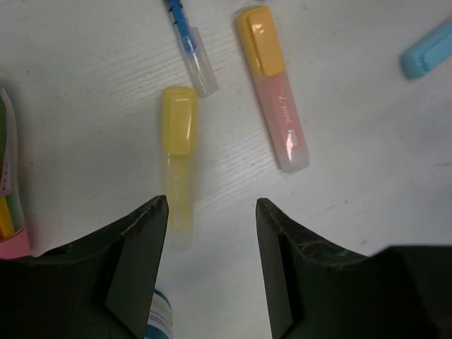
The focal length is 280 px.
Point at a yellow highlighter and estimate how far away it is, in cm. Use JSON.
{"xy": [177, 162], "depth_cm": 18.9}
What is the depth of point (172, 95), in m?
0.178
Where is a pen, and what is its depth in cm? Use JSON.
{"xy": [189, 43], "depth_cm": 18.1}
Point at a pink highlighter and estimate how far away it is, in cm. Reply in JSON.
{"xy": [275, 92], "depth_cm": 19.0}
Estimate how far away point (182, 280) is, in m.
0.224
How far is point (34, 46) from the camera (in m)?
0.168
